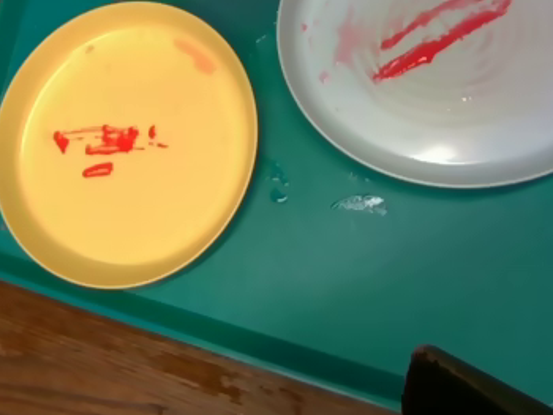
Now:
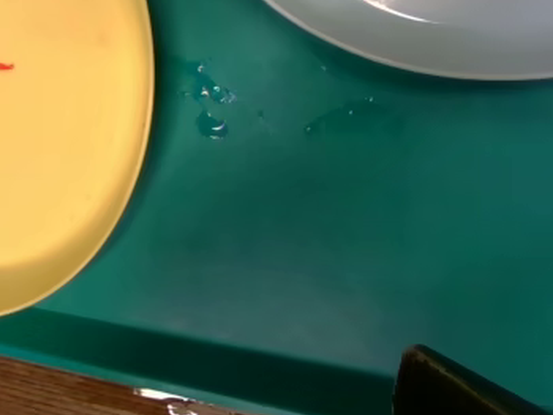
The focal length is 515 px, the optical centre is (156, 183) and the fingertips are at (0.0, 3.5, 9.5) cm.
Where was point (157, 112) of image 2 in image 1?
[250, 184]
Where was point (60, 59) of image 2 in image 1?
[197, 146]
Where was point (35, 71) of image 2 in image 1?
[181, 151]
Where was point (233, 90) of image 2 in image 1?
[294, 178]
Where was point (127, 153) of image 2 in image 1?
[225, 205]
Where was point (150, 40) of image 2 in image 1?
[255, 144]
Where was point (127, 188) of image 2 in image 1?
[223, 222]
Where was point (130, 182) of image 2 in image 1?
[225, 219]
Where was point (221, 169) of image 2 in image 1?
[280, 221]
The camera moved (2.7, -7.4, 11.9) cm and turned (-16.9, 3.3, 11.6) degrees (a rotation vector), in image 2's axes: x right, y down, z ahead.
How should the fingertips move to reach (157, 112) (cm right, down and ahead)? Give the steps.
Same point in image 1: (250, 184)
Lens distortion: small
Without the rotation = (250, 184) rotated by (16.9, -3.3, -11.6) degrees = (206, 12)
Shift in y = 12 - 112 = -100 px
Pixels from centre = 12 - 183 = -171 px
Depth = (focal length * move down - pixels from centre * move ahead) / shift = (515 * (-7.4) - (-171) * 11.9) / (-100) = (-3811 - (-2034.9)) / (-100) = -1776.1 / (-100) = 17.8 cm
Right of the camera = (x - centre x) * depth / focal length = (157 - 156) * 17.8 / 515 = 0.0 cm
Down from the camera = (y - centre y) * depth / focal length = (112 - 183) * 17.8 / 515 = -2.5 cm
Offset = (right, down, depth) - fingertips = (0.0, -2.5, 17.8) - (0.0, 3.5, 9.5) = (0.0, -6.0, 8.3) cm
Between the fingers? no
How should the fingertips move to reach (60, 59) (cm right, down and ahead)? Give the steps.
Same point in image 1: (197, 146)
Lens distortion: small
Without the rotation = (197, 146) rotated by (16.9, -3.3, -11.6) degrees = (144, -19)
Shift in x = 144 - 60 = 84 px
Pixels from centre = 144 - 156 = -12 px
Depth = (focal length * move right - pixels from centre * move ahead) / shift = (515 * 2.7 - (-12) * 11.9) / 84 = (1390.5 - (-142.8)) / 84 = 1533.3 / 84 = 18.3 cm
Right of the camera = (x - centre x) * depth / focal length = (60 - 156) * 18.3 / 515 = -3.4 cm
Down from the camera = (y - centre y) * depth / focal length = (59 - 183) * 18.3 / 515 = -4.4 cm
Offset = (right, down, depth) - fingertips = (-3.4, -4.4, 18.3) - (0.0, 3.5, 9.5) = (-3.4, -7.9, 8.8) cm
Between the fingers? no
